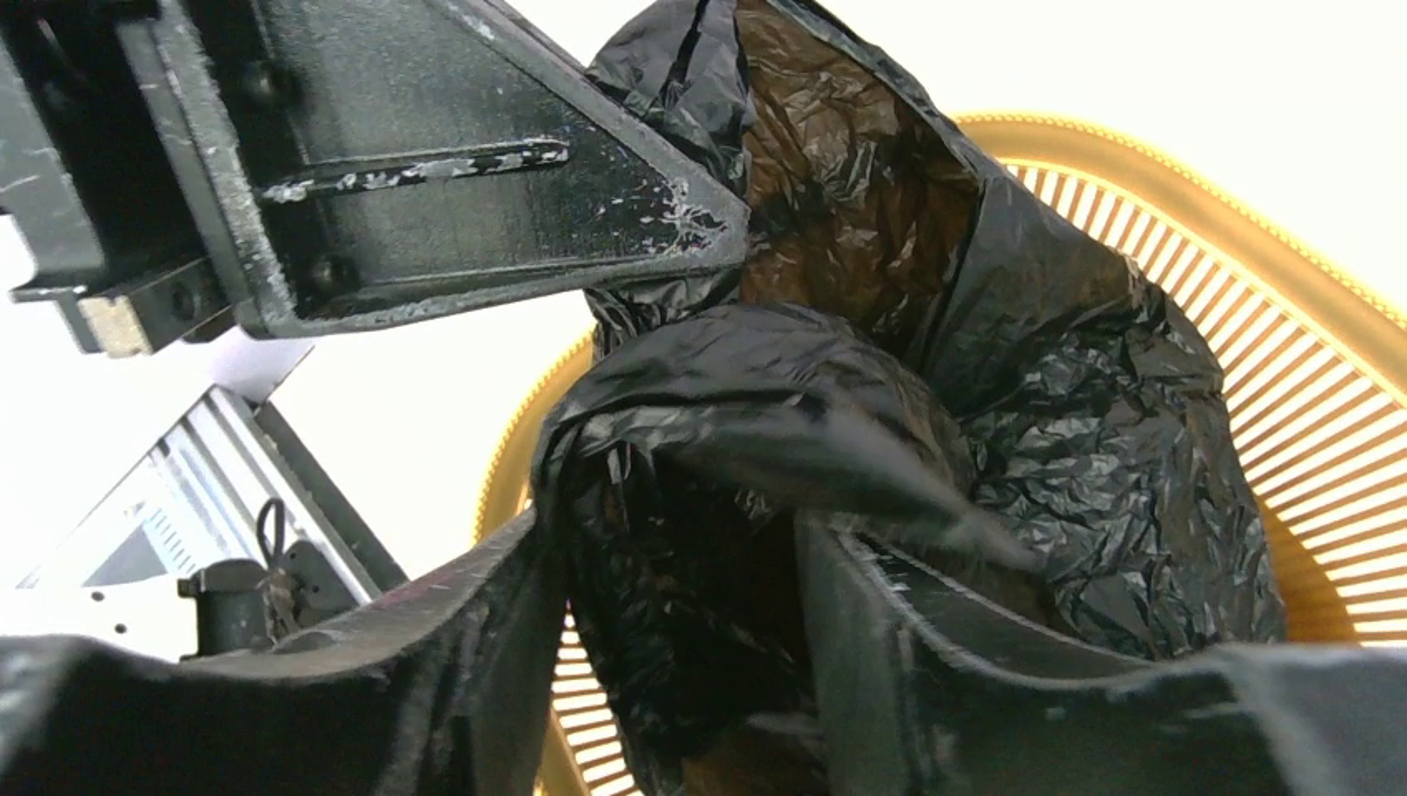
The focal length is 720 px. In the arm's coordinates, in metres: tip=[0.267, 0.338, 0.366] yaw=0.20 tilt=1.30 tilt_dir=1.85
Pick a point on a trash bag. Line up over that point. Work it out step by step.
Trash bag: at (1067, 410)
Spot straight below the gripper: (685, 501)
Gap right in the image ≈ 0.092 m
Gap up in the image ≈ 0.038 m
Image right, in the arm's axes = (cos(yaw), sin(yaw)) = (cos(0.20), sin(0.20)) = (0.980, 0.199)
Image up, in the arm's axes = (-sin(yaw), cos(yaw)) = (-0.199, 0.980)
Move = gap right · image right + gap up · image up = 0.092 · (0.980, 0.199) + 0.038 · (-0.199, 0.980) = (0.083, 0.056) m
Goal = tip + move = (0.267, 0.338) + (0.083, 0.056) = (0.350, 0.394) m
Length of the move = √(0.083² + 0.056²) = 0.100 m
Lined up to begin with (within 0.02 m)? 0.100 ≥ 0.02, so no
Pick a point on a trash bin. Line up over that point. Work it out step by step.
Trash bin: at (1306, 339)
Spot straight below the gripper: (685, 501)
Gap right in the image ≈ 0.155 m
Gap up in the image ≈ 0.052 m
Image right, in the arm's axes = (cos(yaw), sin(yaw)) = (cos(0.20), sin(0.20)) = (0.980, 0.199)
Image up, in the arm's axes = (-sin(yaw), cos(yaw)) = (-0.199, 0.980)
Move = gap right · image right + gap up · image up = 0.155 · (0.980, 0.199) + 0.052 · (-0.199, 0.980) = (0.142, 0.082) m
Goal = tip + move = (0.267, 0.338) + (0.142, 0.082) = (0.409, 0.420) m
Length of the move = √(0.142² + 0.082²) = 0.164 m
Lined up to begin with (within 0.02 m)? 0.164 ≥ 0.02, so no
